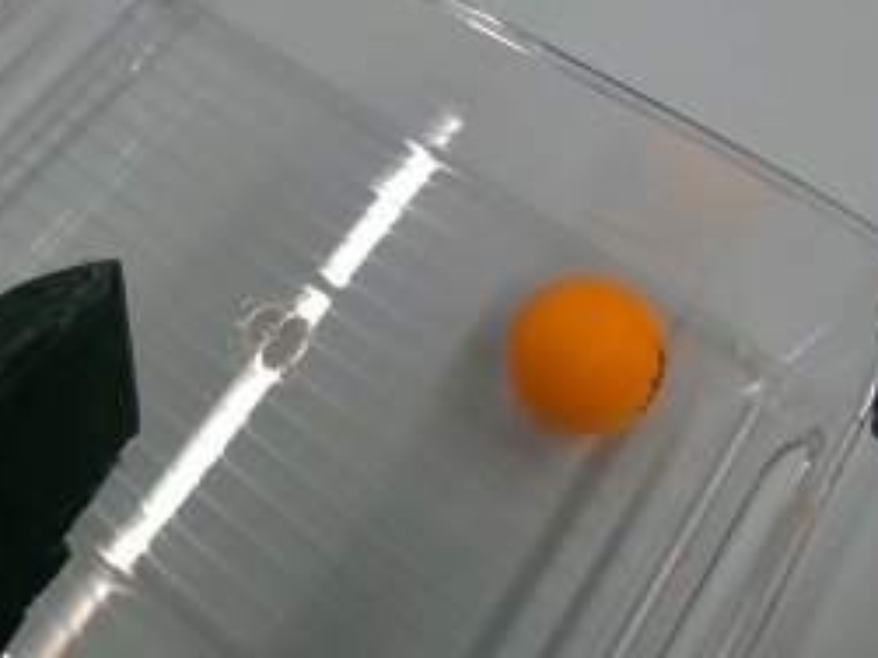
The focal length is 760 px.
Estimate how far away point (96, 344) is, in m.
0.079
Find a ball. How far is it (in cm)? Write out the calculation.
Location: (589, 351)
Edge pixels: (584, 274), (584, 435)
Apparent size = 435 - 274 = 161 px
Real size ≈ 4.0 cm
Distance = focal length × real size / apparent size = 760 × 4.0 / 161 = 18.9 cm
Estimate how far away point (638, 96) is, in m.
0.257
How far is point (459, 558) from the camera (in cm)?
20.5
